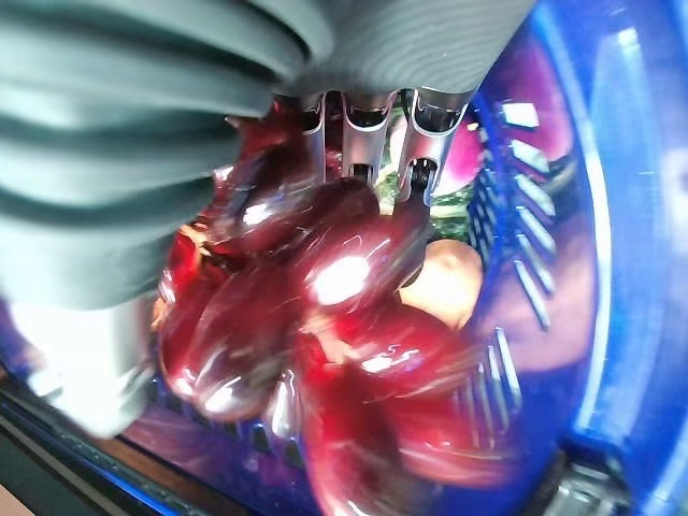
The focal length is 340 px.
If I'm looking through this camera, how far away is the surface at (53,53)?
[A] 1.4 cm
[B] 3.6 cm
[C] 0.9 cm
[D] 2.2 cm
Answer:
B
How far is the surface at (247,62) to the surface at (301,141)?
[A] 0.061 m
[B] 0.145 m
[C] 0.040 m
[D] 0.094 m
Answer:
A
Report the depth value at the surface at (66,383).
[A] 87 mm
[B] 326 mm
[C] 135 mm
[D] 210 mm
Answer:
A
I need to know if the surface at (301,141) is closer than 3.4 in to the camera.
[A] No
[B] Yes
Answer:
A
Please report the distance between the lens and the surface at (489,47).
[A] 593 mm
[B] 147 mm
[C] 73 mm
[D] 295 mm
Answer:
C
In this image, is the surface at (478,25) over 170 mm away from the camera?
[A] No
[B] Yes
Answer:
A
